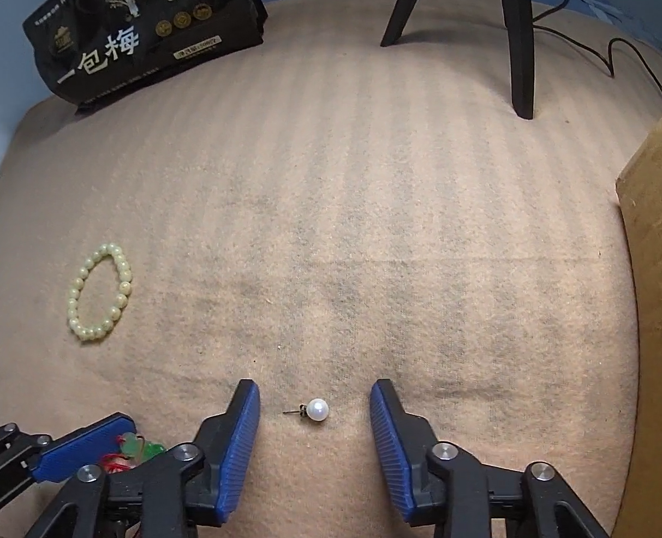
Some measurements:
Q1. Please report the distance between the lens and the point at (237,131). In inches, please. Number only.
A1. 7.6

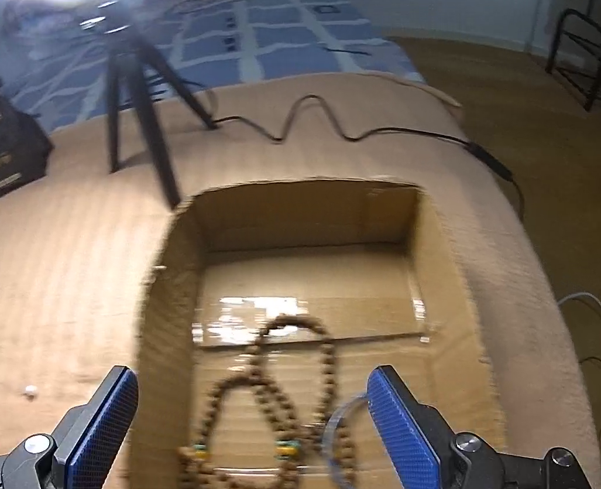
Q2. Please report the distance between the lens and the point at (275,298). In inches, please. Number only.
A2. 9.6

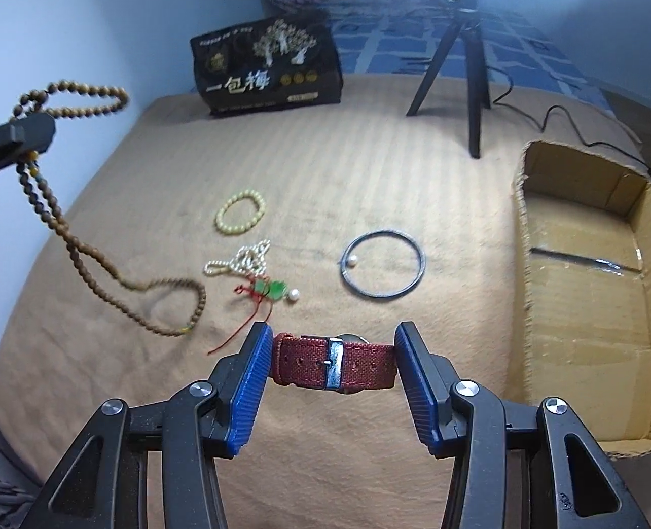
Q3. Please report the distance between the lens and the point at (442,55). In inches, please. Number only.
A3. 11.7

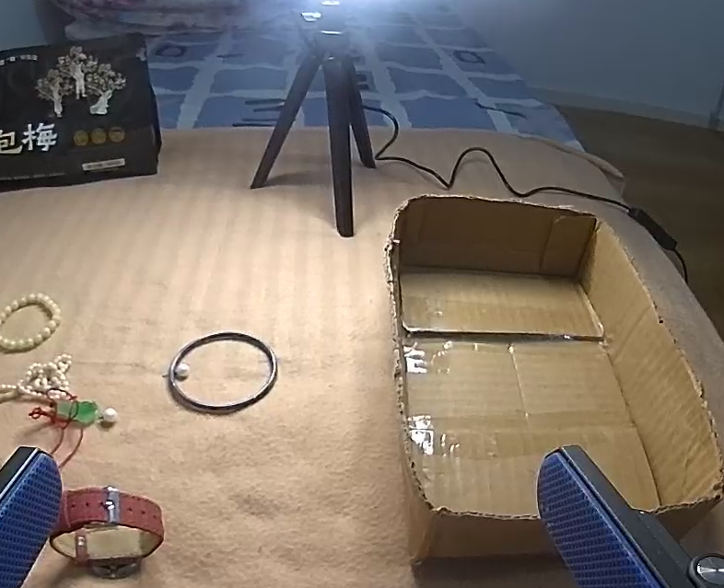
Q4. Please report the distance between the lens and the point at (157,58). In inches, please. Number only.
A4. 36.6

